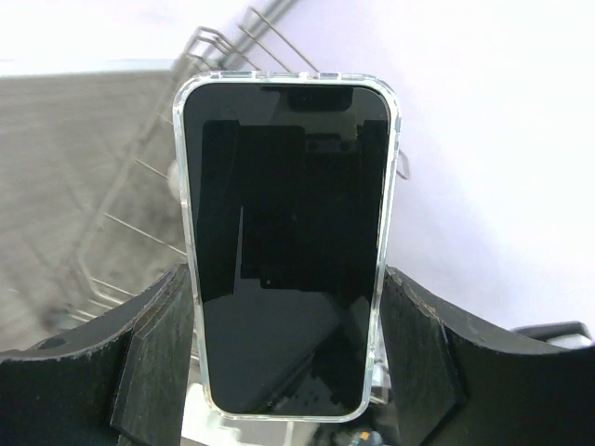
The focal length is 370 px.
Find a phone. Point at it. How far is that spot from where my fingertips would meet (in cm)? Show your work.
Where the fingertips would meet: at (290, 269), depth ≈ 14.9 cm
Phone: at (286, 232), depth ≈ 13.5 cm
Ahead = object depth - fingertip depth = 13.5 - 14.9 = -1.4 cm
Right of the fingertips ≈ -0.1 cm
Down from the fingertips ≈ -1.5 cm
Total distance = √(ahead² + right² + down²) = √((-1.4)² + (-0.1)² + (-1.5)²) = 2.1 cm
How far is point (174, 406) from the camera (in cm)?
9.9
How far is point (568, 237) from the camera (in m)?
0.694
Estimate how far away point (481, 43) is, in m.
0.642
